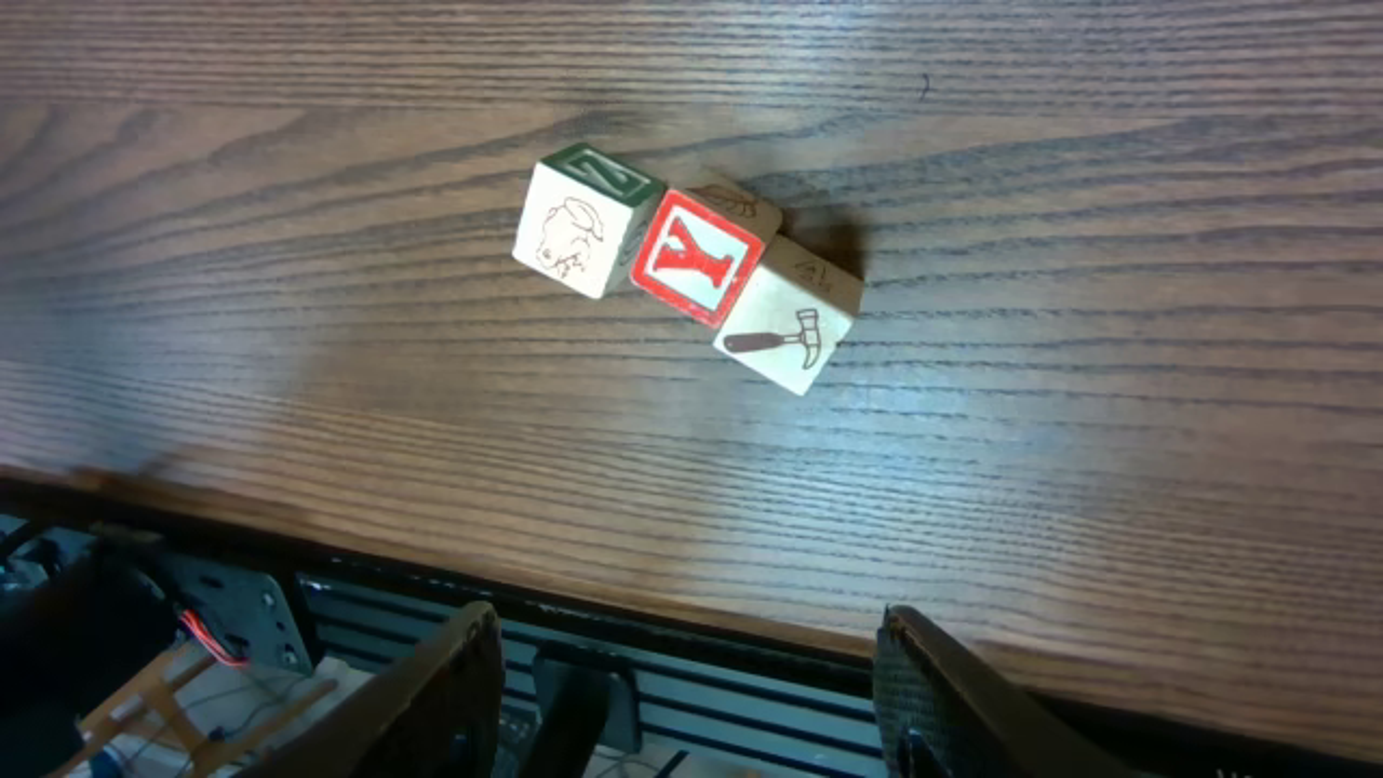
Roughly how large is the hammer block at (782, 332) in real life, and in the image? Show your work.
True size ≈ 3.8 cm
Edges: (758, 373), (825, 259)
Size in the image = √((825 − 758)² + (373 − 259)²) = 132 px
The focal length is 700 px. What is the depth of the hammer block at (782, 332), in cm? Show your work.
Depth = focal length × true size ÷ size in the image = 700 × 3.8 ÷ 132 = 20.2 cm
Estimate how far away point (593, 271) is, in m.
0.200
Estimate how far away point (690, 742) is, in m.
0.308
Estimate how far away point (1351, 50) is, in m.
0.155
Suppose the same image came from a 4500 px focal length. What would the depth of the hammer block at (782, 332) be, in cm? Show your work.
Depth = focal length × true size ÷ size in the image = 4500 × 3.8 ÷ 132 = 129.5 cm
